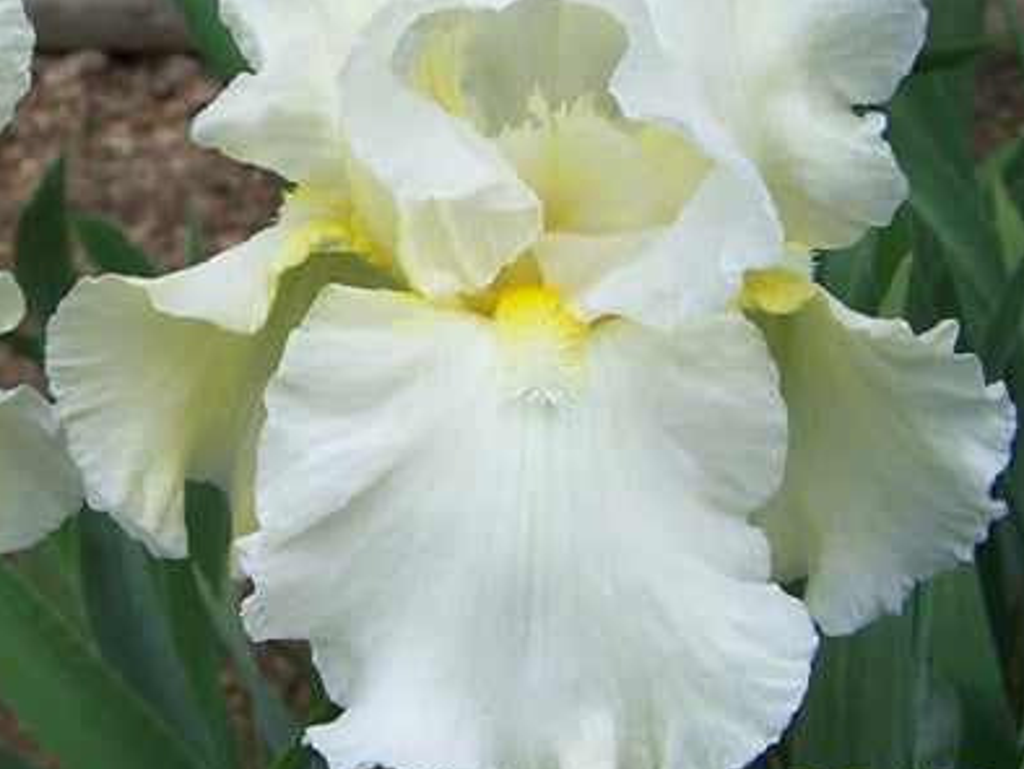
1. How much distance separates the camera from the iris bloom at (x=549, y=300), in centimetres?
The camera is 50.7 cm from the iris bloom at (x=549, y=300).
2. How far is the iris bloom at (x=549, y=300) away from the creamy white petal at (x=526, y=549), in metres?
It's about 0.042 m.
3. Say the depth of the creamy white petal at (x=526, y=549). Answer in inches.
About 18.9 in.
